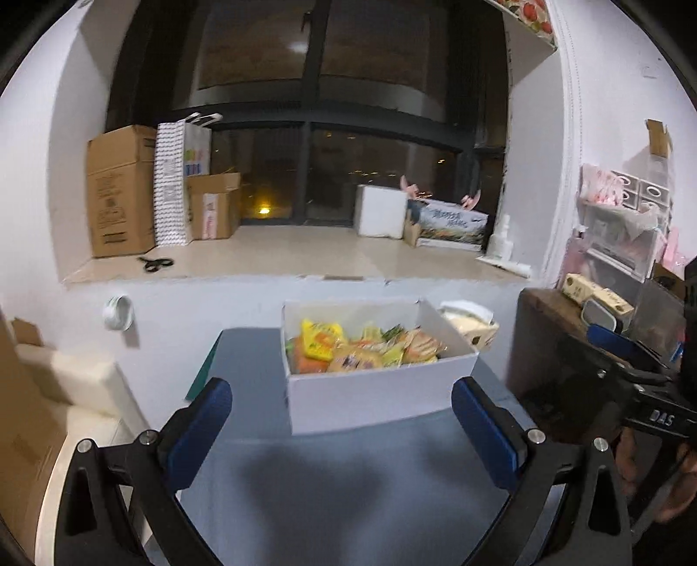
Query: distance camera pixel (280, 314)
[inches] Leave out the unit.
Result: 23.3
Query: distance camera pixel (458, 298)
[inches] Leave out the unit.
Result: 26.1
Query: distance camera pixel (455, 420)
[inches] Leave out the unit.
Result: 15.4
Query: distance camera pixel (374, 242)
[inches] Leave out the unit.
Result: 34.8
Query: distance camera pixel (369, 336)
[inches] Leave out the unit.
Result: 20.7
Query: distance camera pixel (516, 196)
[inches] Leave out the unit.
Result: 29.9
